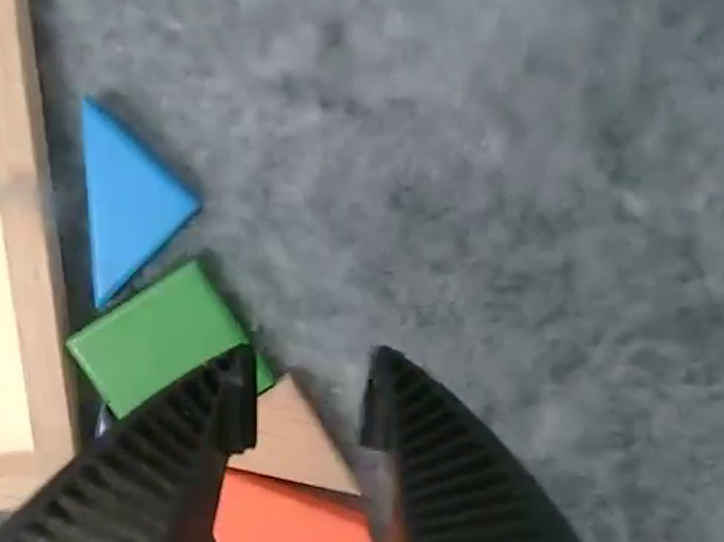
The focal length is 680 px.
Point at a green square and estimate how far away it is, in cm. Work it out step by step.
Location: (155, 335)
Endpoints: (92, 381), (221, 300)
Size in the image = sqrt((221 - 92)**2 + (381 - 300)**2) = 152 px
True size ~ 3.5 cm
Distance from the camera = focal length * true size / size in the image = 680 * 3.5 / 152 = 15.7 cm
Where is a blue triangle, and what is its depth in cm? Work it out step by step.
Location: (130, 200)
Endpoints: (86, 203), (197, 196)
Size in the image = sqrt((197 - 86)**2 + (203 - 196)**2) = 111 px
True size ~ 2.4 cm
Distance from the camera = focal length * true size / size in the image = 680 * 2.4 / 111 = 14.7 cm
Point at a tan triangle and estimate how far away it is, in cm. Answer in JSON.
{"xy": [294, 430], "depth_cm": 15.8}
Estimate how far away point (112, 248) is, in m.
0.150
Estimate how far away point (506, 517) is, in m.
0.085
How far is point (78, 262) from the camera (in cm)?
15.8
